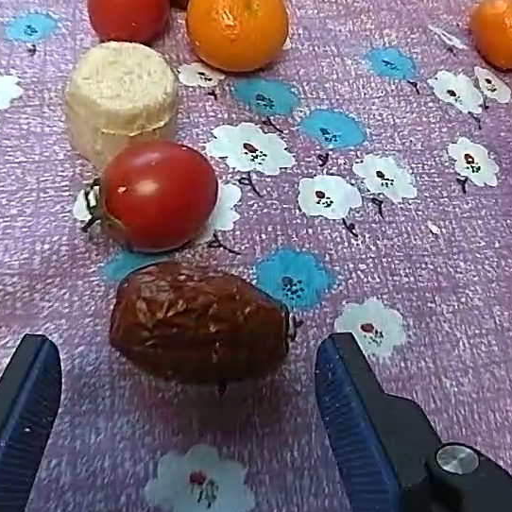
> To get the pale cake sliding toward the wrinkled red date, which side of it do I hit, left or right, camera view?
left
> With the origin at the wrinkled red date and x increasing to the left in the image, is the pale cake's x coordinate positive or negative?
positive
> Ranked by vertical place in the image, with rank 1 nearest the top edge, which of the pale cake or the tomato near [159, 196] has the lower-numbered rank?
the pale cake
